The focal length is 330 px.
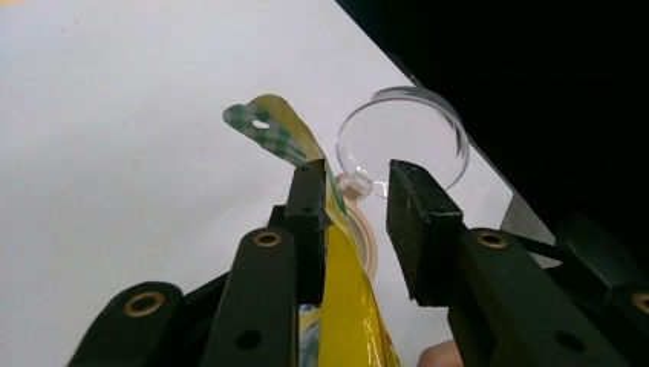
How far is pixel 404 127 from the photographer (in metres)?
0.20

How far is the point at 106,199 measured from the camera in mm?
250

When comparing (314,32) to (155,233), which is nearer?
(155,233)

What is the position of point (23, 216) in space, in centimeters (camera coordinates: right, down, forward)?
(-20.4, 2.3, 22.4)

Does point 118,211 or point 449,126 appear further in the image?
point 118,211

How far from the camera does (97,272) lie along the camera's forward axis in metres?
0.23

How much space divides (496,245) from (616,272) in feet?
1.51

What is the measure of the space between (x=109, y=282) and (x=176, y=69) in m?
0.20

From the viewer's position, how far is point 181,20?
0.34 m

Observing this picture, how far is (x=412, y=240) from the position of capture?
0.282 ft

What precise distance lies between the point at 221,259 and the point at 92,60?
0.21 meters

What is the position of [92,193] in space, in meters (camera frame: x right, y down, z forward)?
(-0.173, 0.008, 0.247)

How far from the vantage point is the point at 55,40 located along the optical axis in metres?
0.28

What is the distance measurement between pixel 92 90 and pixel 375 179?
0.25m

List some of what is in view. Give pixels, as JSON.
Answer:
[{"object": "tan ring", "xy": [366, 242]}, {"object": "clear plastic cup", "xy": [401, 138]}]

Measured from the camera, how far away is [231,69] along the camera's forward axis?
13.66 inches

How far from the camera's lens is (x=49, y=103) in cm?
25.7

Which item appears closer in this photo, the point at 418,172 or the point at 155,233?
the point at 418,172
